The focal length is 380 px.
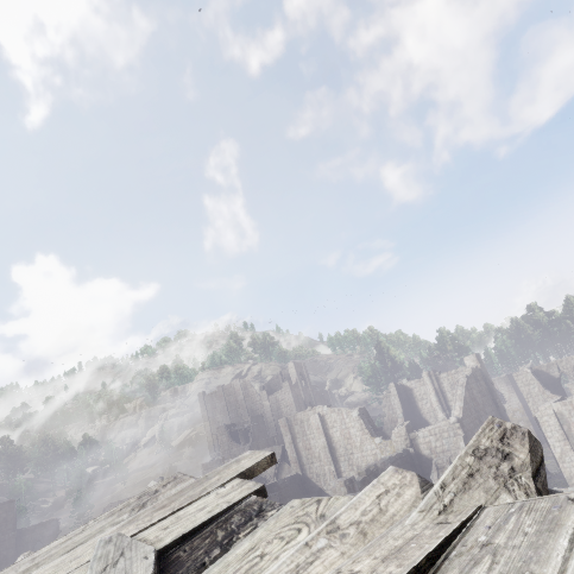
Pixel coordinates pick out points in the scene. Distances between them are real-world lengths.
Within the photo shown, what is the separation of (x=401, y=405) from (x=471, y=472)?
144 feet

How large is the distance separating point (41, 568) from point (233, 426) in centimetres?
6741

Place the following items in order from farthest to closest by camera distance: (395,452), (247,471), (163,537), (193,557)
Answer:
(395,452) → (247,471) → (163,537) → (193,557)

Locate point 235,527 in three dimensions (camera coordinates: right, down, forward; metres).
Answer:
(-0.47, 2.23, 3.40)

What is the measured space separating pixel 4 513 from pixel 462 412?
67.3 m

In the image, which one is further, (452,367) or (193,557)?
(452,367)

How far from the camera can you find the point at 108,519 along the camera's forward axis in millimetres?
4284

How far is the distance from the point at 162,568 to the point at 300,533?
3.98 ft

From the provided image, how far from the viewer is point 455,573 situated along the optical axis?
1.75 m

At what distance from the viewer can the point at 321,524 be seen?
3011 mm

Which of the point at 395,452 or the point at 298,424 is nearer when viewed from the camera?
the point at 395,452

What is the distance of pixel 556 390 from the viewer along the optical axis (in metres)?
44.6

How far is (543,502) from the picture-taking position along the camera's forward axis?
207cm

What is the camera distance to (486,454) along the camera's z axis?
2.68 metres

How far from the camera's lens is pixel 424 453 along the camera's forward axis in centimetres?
3245

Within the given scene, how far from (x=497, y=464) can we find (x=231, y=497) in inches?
105

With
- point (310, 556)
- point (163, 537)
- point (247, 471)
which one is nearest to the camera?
point (310, 556)

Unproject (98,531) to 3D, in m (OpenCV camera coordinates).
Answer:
(-2.09, 2.74, 4.06)

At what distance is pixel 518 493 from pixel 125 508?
4.25 meters

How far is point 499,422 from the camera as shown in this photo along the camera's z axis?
286 cm

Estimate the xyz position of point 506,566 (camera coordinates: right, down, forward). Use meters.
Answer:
(0.94, 1.22, 1.63)

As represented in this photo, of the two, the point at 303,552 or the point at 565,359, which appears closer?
the point at 303,552

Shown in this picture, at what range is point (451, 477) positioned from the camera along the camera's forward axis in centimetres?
265
